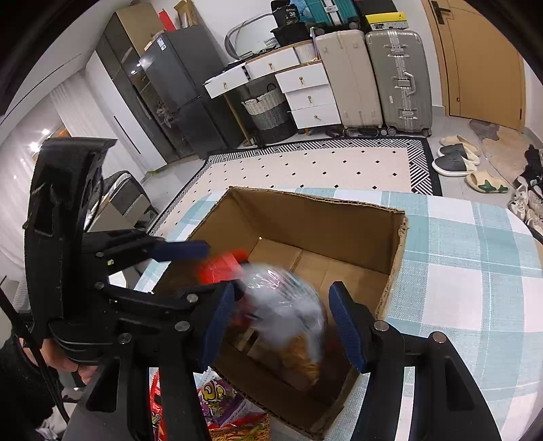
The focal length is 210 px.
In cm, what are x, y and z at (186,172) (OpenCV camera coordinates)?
(-107.8, -70.9, 212.9)

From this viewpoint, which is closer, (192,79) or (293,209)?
(293,209)

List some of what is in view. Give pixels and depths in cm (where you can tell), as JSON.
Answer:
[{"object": "patterned rug", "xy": [305, 170], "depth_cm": 120.6}, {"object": "clear plastic bag", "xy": [288, 315]}]

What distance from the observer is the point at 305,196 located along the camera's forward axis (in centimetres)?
17.1

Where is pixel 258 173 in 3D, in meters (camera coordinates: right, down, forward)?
(-0.152, -0.418, 1.388)

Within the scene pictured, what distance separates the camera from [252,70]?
1134 mm

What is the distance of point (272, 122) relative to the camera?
1500 mm

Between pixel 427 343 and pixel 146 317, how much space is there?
0.123m

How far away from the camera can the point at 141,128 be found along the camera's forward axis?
2.098 meters

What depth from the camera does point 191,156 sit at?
7.562 ft

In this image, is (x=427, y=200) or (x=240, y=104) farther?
(x=240, y=104)

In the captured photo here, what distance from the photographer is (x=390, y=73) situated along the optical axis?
0.812m

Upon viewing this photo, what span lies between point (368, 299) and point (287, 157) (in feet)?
4.419

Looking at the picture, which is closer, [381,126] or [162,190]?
[381,126]

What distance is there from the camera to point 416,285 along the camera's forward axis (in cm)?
18.0

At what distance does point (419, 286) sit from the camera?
0.583 feet

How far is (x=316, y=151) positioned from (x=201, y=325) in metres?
1.392

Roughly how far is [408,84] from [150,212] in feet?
7.364
